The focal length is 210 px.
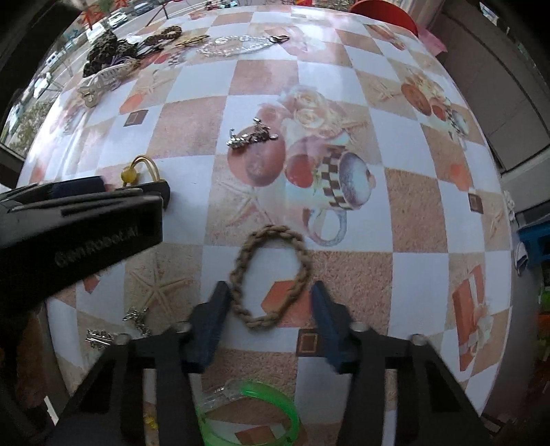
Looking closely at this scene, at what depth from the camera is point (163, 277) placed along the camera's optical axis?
0.417ft

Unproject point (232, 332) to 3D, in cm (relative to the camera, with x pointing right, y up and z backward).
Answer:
(-2.3, -6.1, -12.1)

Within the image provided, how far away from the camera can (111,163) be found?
0.145 meters

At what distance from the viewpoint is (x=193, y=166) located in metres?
0.142

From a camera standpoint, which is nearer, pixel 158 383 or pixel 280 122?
pixel 158 383

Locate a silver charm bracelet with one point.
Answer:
(251, 137)

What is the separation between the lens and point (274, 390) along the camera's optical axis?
11.0cm

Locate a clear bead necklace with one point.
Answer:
(241, 46)

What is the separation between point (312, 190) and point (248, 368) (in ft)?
0.411

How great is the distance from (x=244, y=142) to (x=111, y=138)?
0.143 m

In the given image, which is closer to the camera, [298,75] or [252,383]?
[252,383]

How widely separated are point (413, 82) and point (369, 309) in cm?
27.2

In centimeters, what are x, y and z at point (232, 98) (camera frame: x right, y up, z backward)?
(-3.2, 11.8, -15.5)

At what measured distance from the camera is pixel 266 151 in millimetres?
144

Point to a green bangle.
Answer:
(275, 398)

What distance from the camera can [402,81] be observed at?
0.543ft

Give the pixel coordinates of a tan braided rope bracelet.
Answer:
[241,268]

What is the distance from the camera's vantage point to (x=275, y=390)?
110mm

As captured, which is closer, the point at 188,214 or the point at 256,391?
the point at 256,391

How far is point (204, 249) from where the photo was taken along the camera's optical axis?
0.131 m

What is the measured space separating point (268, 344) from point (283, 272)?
4.7cm
